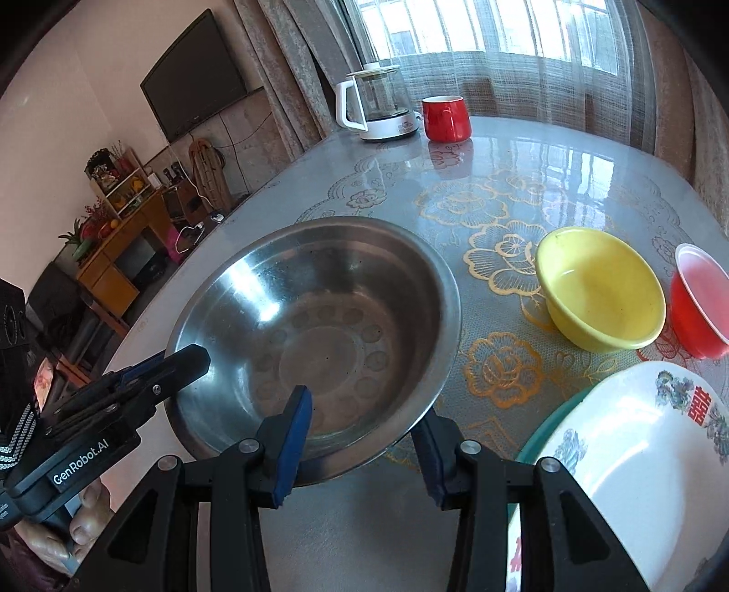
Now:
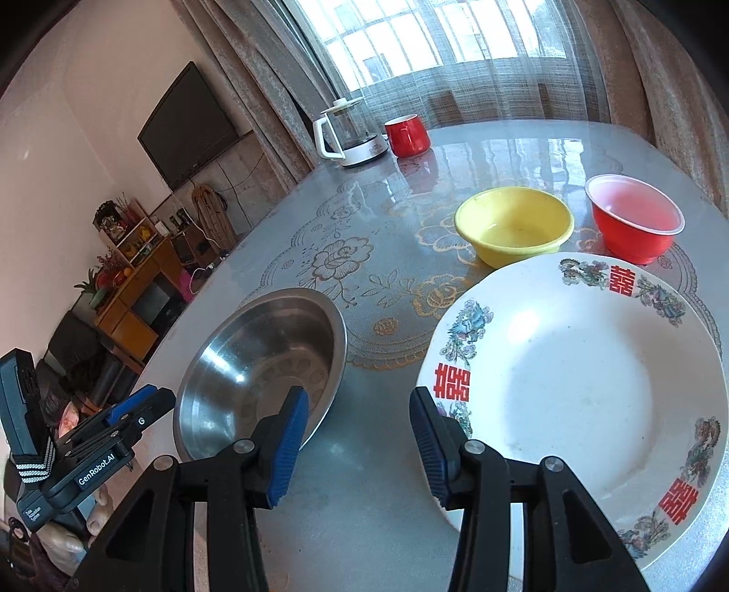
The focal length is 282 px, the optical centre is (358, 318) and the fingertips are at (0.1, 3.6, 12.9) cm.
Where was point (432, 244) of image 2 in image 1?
[488, 278]
